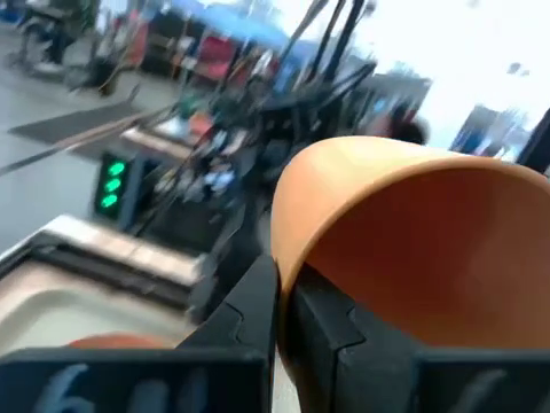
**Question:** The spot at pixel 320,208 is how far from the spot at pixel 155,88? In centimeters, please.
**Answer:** 550.7 cm

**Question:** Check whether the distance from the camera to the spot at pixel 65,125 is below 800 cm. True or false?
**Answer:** true

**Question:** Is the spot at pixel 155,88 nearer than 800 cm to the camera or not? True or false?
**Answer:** true

